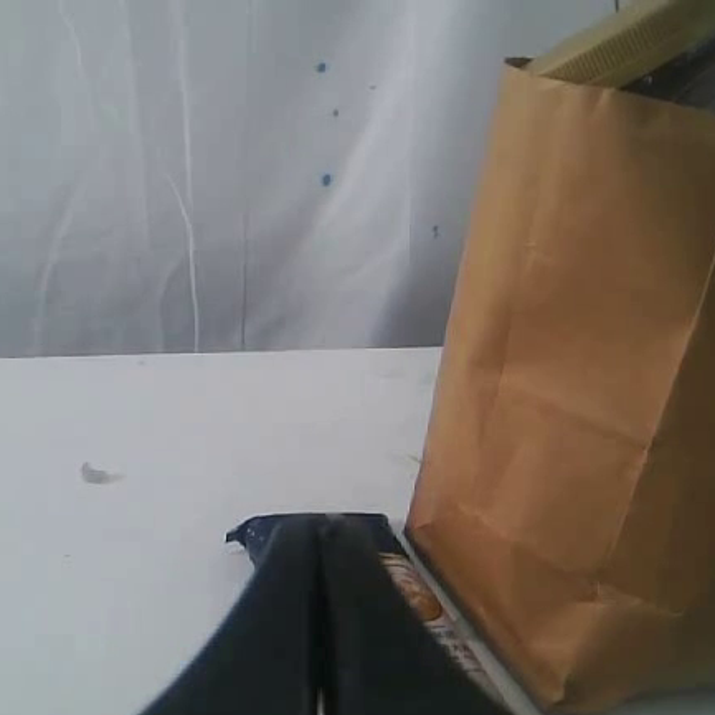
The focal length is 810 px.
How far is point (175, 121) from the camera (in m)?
0.732
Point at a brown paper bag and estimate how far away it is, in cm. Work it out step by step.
Pixel: (626, 507)
Opposite edges: (624, 93), (624, 699)
Size in the image = 699 − 93 = 606 px
Real size ≈ 25.6 cm
Distance from the camera = focal length × real size ÷ size in the image = 810 × 25.6 ÷ 606 = 34.2 cm
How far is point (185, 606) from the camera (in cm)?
42.7
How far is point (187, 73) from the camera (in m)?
0.717
